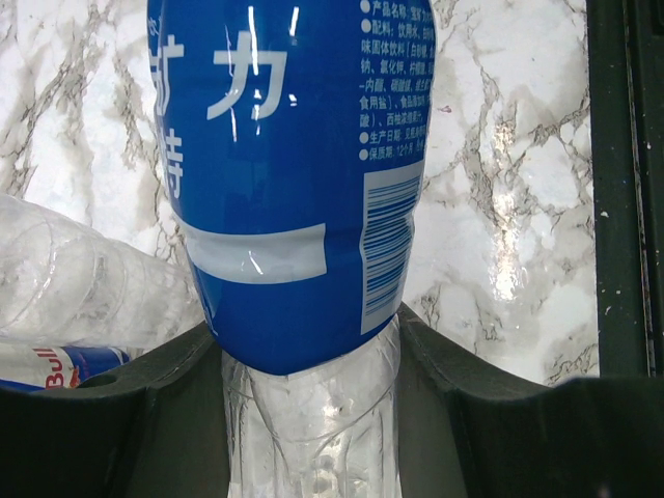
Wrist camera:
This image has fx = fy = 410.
The z-distance from the camera to the surface at (520, 344) is 27.5 cm.
The z-distance from the camera to the surface at (343, 162) is 6.6 cm.
The z-distance from the camera to the surface at (540, 180) is 30.2 cm.
